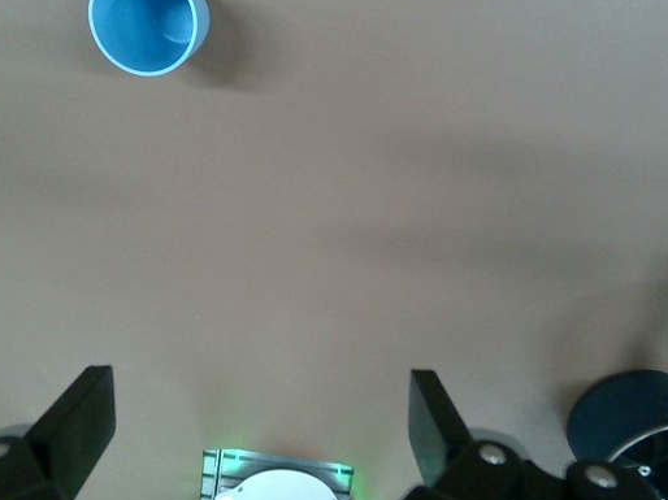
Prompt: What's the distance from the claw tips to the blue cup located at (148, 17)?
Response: The blue cup located at (148, 17) lies roughly 377 millimeters from the fingertips.

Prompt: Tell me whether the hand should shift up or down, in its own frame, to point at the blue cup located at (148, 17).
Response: For pointing at the blue cup located at (148, 17), the required vertical shift in the gripper frame is up.

